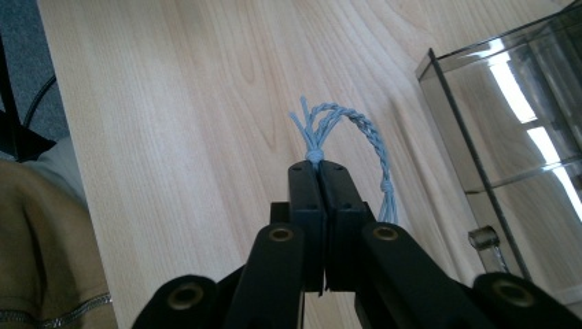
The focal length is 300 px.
Query: Say the depth of point <349, 302>. Reply in plain English.
Result: The distance between the lens and point <349, 302> is 18.2 centimeters.
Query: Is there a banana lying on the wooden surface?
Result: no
Query: If you measured straight from point <567, 89> to the spot @ <172, 103> with a ruler, what would you get? Reply in plain English.
Result: The segment joining point <567, 89> and the spot @ <172, 103> has a length of 25.8 centimeters.
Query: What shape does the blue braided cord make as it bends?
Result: a curved arch
Query: From this vantage point, how far off is point <137, 237>? Reply in plain English.
Result: As far as I can tell, point <137, 237> is 18.6 centimeters from the camera.
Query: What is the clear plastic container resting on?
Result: a light wooden surface
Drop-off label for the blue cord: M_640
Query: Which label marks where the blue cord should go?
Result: M_640
Query: Which is the far one, point <335, 248> or the spot @ <172, 103>? Reply in plain English.
Result: Depth comparison of point <335, 248> and the spot @ <172, 103>: the farther is the spot @ <172, 103>.
